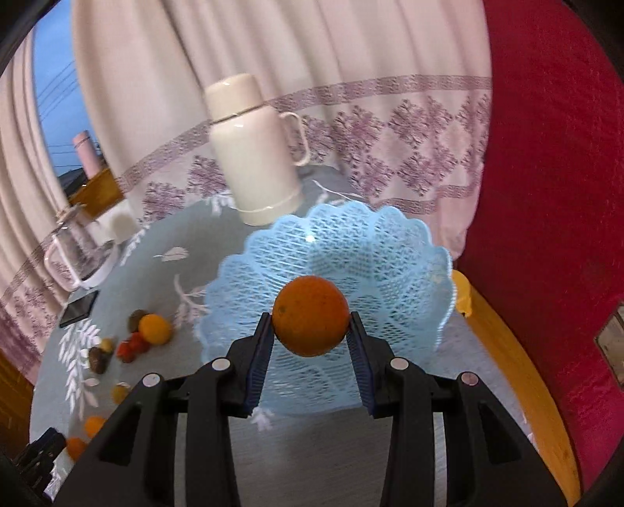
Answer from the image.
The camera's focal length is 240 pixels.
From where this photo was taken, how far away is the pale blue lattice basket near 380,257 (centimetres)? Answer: 23.7 cm
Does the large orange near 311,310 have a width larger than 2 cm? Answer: Yes
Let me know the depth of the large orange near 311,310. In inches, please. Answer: 4.0 in
